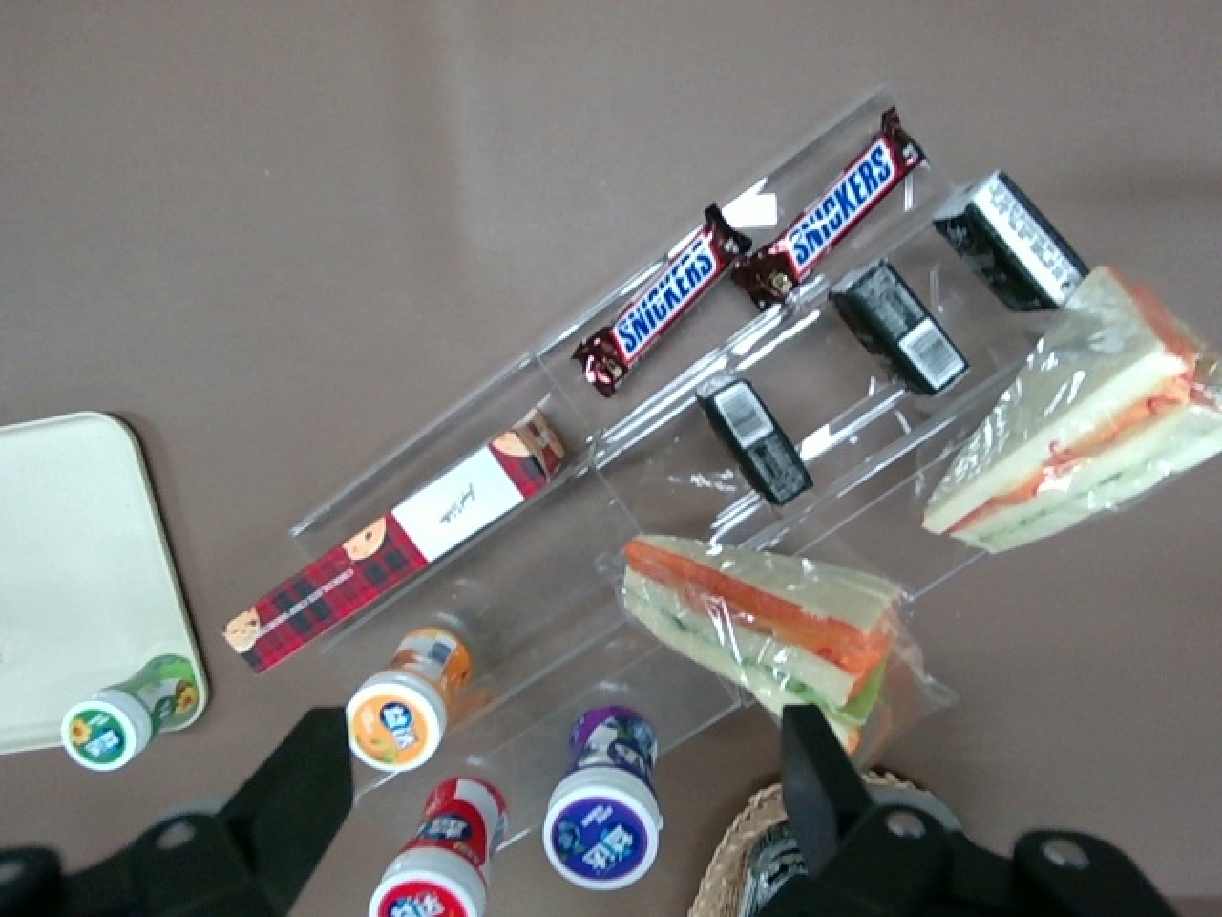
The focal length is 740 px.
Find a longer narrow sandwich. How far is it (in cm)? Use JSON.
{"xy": [1110, 411], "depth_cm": 28.7}
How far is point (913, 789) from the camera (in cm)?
56.6
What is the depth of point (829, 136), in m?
0.497
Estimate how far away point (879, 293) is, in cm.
37.8
